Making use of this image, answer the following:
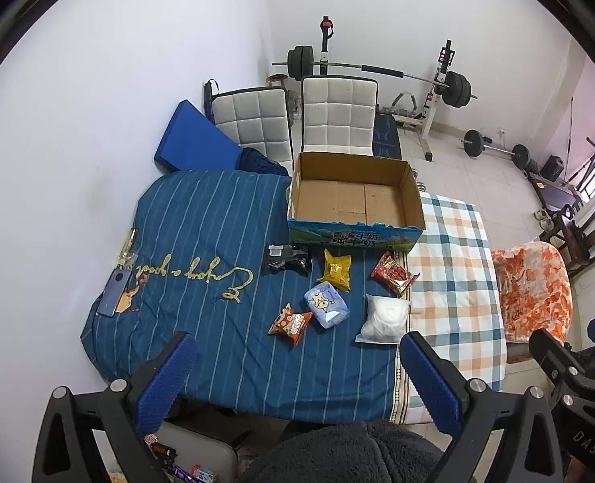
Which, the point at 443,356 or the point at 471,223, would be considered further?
the point at 471,223

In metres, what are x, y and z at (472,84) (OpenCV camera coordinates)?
(1.681, -1.566, 1.567)

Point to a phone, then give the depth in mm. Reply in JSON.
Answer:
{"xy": [113, 292], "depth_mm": 566}

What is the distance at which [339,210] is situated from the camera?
28.00 inches

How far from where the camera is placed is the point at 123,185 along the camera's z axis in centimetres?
63.3

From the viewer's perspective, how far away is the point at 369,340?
496mm

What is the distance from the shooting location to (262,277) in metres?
0.61

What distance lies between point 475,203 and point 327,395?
1952mm

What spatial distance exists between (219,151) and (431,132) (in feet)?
7.34

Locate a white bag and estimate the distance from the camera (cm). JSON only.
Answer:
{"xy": [385, 324], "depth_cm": 48.8}

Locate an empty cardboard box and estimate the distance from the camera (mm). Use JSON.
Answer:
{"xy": [356, 196], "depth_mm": 735}

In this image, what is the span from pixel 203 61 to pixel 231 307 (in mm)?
1112

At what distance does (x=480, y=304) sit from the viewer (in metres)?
0.53

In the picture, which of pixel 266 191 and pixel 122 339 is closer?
pixel 122 339

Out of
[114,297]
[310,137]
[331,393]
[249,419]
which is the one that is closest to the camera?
[331,393]

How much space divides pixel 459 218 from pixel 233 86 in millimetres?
1386

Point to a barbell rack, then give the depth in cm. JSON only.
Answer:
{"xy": [441, 92], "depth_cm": 153.5}

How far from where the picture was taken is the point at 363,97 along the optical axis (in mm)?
1095

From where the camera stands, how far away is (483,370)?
0.44 m

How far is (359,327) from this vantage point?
537 mm

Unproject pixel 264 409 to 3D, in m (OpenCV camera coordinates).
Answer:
(-0.072, 0.362, 0.440)

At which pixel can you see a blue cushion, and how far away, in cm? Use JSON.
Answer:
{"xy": [194, 138], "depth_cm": 89.2}
